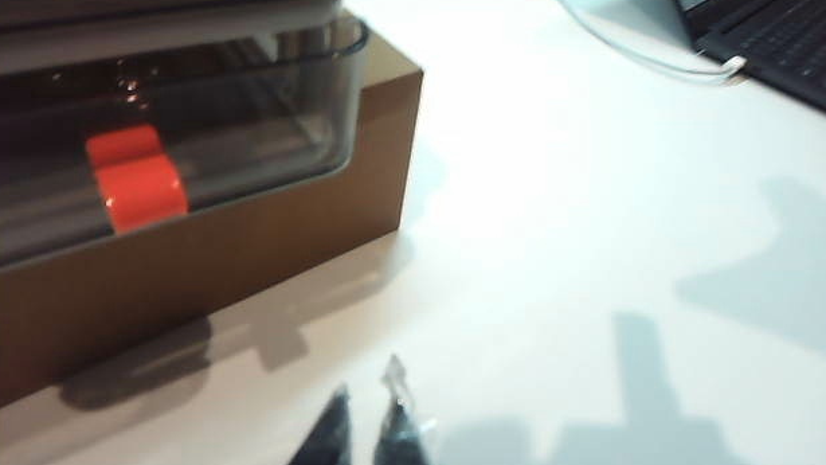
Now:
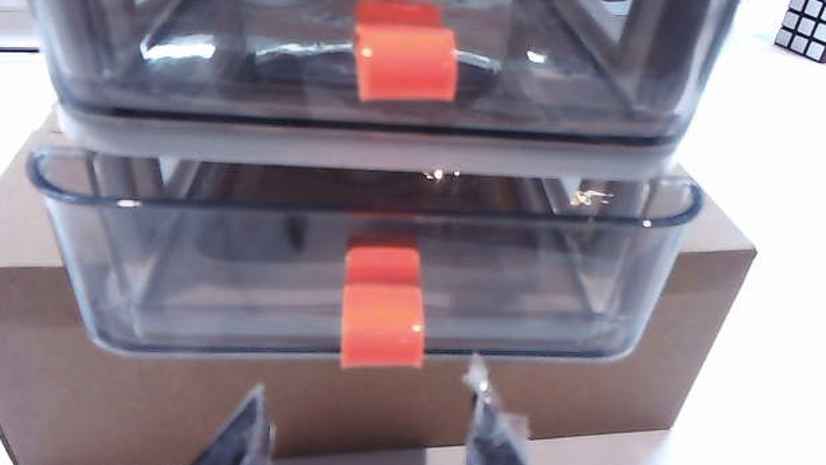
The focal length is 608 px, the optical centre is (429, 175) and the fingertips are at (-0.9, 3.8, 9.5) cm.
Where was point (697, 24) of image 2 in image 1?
out of view
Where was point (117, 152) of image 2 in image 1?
out of view
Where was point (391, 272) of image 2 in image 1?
[133, 148]
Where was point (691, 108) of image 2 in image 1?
out of view
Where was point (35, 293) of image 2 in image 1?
out of view
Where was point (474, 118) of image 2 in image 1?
out of view
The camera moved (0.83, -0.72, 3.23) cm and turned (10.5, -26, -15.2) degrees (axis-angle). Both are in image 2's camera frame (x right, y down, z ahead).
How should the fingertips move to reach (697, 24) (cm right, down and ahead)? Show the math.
Same point in image 1: out of view, so can't triangulate
Depth ≈ 11.3 cm
Right of the camera = (x - centre x) × depth / focal length = (697 - 429) × 11.3 / 608 = 5.0 cm
Down from the camera = (y - centre y) × depth / focal length = (24 - 175) × 11.3 / 608 = -2.8 cm
Offset = (right, down, depth) - fingertips = (5.0, -2.8, 11.3) - (-0.9, 3.8, 9.5) = (5.9, -6.6, 1.8) cm
Would closing now pinch that exact spot? no
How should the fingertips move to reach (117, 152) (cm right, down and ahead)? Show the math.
Same point in image 1: out of view, so can't triangulate
Depth ≈ 11.2 cm
Right of the camera = (x - centre x) × depth / focal length = (117 - 429) × 11.2 / 608 = -5.7 cm
Down from the camera = (y - centre y) × depth / focal length = (152 - 175) × 11.2 / 608 = -0.4 cm
Offset = (right, down, depth) - fingertips = (-5.7, -0.4, 11.2) - (-0.9, 3.8, 9.5) = (-4.8, -4.2, 1.7) cm
Would closing now pinch that exact spot? no
